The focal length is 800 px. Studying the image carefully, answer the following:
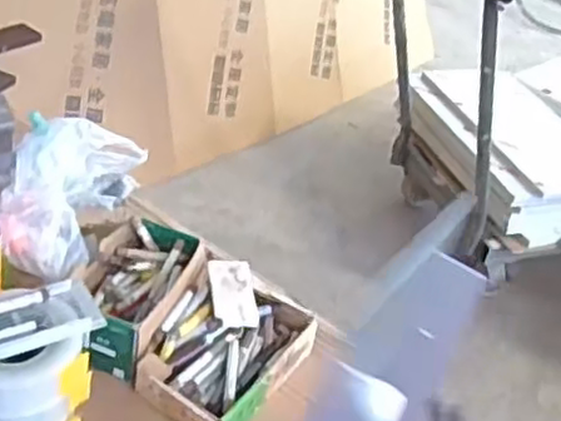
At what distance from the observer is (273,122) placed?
2.678 m

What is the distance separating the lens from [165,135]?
2351 millimetres

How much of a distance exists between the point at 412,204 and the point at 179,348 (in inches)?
61.27

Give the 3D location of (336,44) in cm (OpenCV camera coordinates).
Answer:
(20.6, -61.4, 289.5)

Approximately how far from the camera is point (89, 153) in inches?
44.90

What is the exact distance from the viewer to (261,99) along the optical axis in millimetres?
2608

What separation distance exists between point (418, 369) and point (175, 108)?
39.76 inches

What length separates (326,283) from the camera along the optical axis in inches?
85.94

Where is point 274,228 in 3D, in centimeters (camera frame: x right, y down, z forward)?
(-1.7, 4.6, 225.4)

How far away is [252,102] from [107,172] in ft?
4.824

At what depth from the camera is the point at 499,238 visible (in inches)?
81.12

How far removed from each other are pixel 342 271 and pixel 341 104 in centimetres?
88.6

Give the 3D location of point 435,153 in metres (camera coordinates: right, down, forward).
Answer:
(0.442, -0.167, 2.301)

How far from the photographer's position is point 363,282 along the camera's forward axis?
7.356 ft

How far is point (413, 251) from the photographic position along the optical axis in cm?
229.5

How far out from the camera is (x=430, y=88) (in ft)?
7.774
